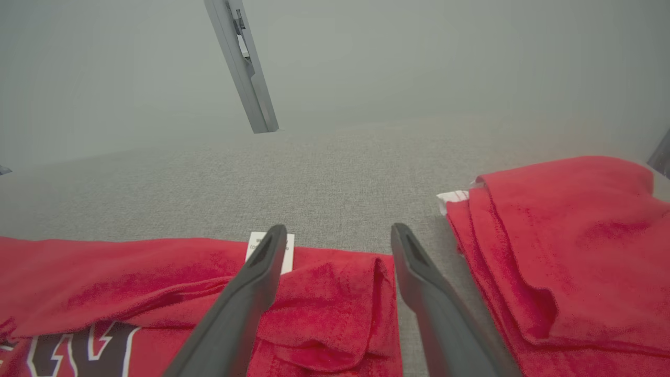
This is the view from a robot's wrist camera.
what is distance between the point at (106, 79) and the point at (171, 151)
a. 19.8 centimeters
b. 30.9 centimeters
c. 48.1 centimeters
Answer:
c
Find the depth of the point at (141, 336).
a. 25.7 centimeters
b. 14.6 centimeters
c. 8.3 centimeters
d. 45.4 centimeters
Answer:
b
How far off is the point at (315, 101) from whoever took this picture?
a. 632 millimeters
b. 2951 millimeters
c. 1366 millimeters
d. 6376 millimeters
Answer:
a
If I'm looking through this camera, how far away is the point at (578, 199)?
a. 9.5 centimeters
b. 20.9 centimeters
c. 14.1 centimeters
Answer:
c
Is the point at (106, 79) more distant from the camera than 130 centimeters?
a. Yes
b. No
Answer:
b
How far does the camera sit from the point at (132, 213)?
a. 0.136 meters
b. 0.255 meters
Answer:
b
